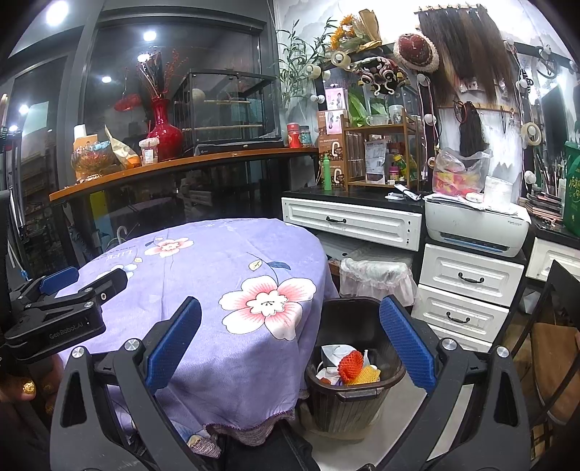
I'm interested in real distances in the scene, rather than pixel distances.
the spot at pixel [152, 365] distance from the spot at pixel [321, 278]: 355 millimetres
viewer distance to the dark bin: 304 millimetres
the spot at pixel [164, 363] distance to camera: 71 millimetres
